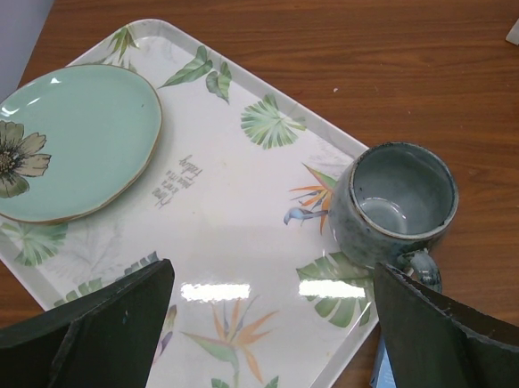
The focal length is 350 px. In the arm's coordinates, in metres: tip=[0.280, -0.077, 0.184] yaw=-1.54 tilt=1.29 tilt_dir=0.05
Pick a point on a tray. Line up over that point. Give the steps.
Tray: at (270, 317)
Spot straight below the gripper: (288, 325)
Gap right in the image ~ -0.016 m
Gap up in the image ~ 0.006 m
Image right, in the arm's axes = (cos(yaw), sin(yaw)) = (cos(-1.54), sin(-1.54)) = (0.031, -1.000)
Image up, in the arm's axes = (-sin(yaw), cos(yaw)) = (1.000, 0.031)
Move = gap right * image right + gap up * image up = -0.016 * (0.031, -1.000) + 0.006 * (1.000, 0.031) = (0.006, 0.016) m
Target = tip + move = (0.280, -0.077) + (0.006, 0.016) = (0.286, -0.061) m
Distance to move = sqrt(0.006**2 + 0.016**2) = 0.017 m
Lined up already (within 0.02 m)? 0.017 < 0.02, so yes
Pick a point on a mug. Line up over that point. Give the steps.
Mug: at (393, 206)
Spot straight below the gripper: (288, 325)
Gap right in the image ~ 0.099 m
Gap up in the image ~ 0.105 m
Image right, in the arm's axes = (cos(yaw), sin(yaw)) = (cos(-1.54), sin(-1.54)) = (0.031, -1.000)
Image up, in the arm's axes = (-sin(yaw), cos(yaw)) = (1.000, 0.031)
Move = gap right * image right + gap up * image up = 0.099 * (0.031, -1.000) + 0.105 * (1.000, 0.031) = (0.108, -0.096) m
Target = tip + move = (0.280, -0.077) + (0.108, -0.096) = (0.388, -0.173) m
Distance to move = sqrt(0.108**2 + (-0.096)**2) = 0.144 m
Lined up already (within 0.02 m)? 0.144 >= 0.02, so no
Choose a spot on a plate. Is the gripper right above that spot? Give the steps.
Plate: at (80, 128)
Spot straight below the gripper: (288, 325)
Gap right in the image ~ -0.228 m
Gap up in the image ~ 0.205 m
Image right, in the arm's axes = (cos(yaw), sin(yaw)) = (cos(-1.54), sin(-1.54)) = (0.031, -1.000)
Image up, in the arm's axes = (-sin(yaw), cos(yaw)) = (1.000, 0.031)
Move = gap right * image right + gap up * image up = -0.228 * (0.031, -1.000) + 0.205 * (1.000, 0.031) = (0.198, 0.234) m
Target = tip + move = (0.280, -0.077) + (0.198, 0.234) = (0.478, 0.157) m
Distance to move = sqrt(0.198**2 + 0.234**2) = 0.307 m
Lined up (within 0.02 m)? 0.307 >= 0.02, so no
